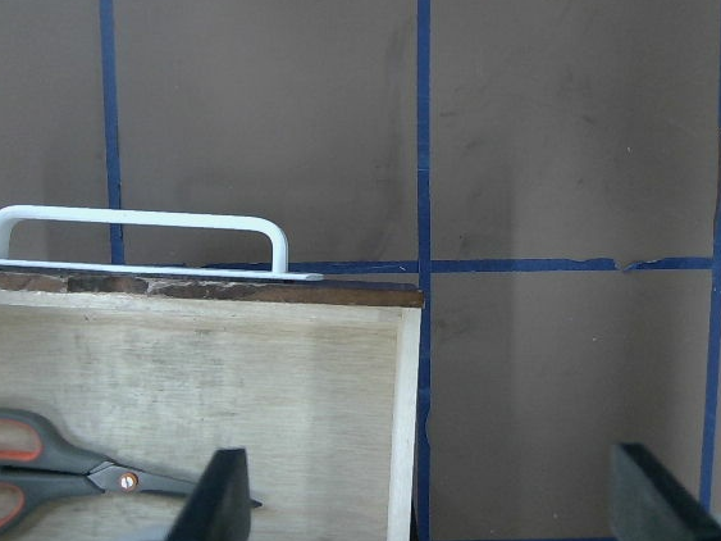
Operator: The handle at (7, 437) closer than 63 cm to the fingertips? Write 1 for yes and 0 for no.
Robot: 1
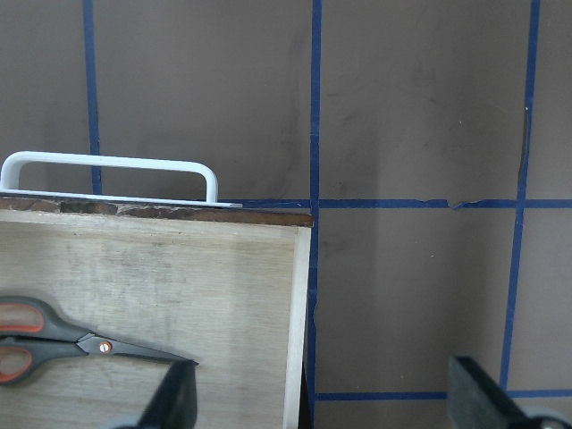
Operator: The handle at (27, 316) closer than 60 cm to the fingertips? Write 1 for yes and 0 for no.
Robot: 1
